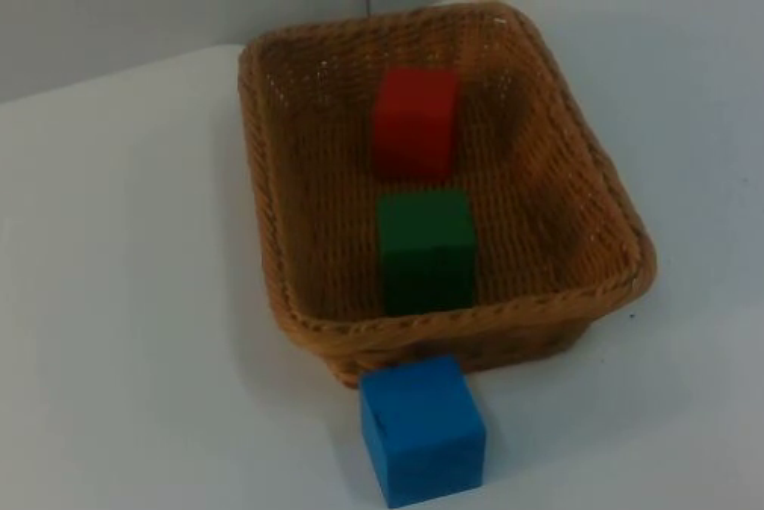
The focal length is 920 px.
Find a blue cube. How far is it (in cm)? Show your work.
Position in the image: (421, 432)
Opposite edges: (407, 364), (440, 496)
Size in pixels = sqrt((440 - 407)^2 + (496 - 364)^2) = 136 px
Real size ≈ 6.7 cm
Distance = focal length * real size / size in pixels = 920 * 6.7 / 136 = 45.3 cm
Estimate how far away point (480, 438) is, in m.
0.429
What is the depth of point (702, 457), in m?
0.466
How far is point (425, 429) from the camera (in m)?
0.428
